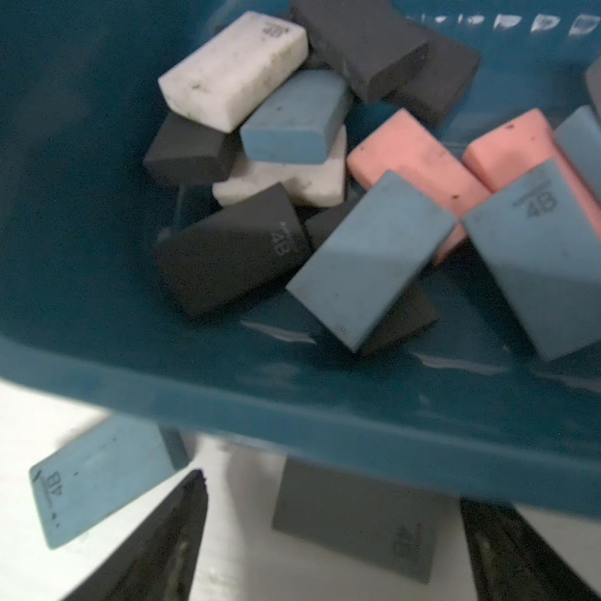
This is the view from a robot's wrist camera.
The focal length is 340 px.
Input: Seen from the wrist camera, if the blue eraser near (572,301) were carried over to a box held by the gripper, which way would the blue eraser near (572,301) move, right or left?
Output: left
Input: For someone opposite the camera, to bring the dark eraser near (245,247) closer to the blue eraser near (572,301), should I say move it to your left or right?
Output: left
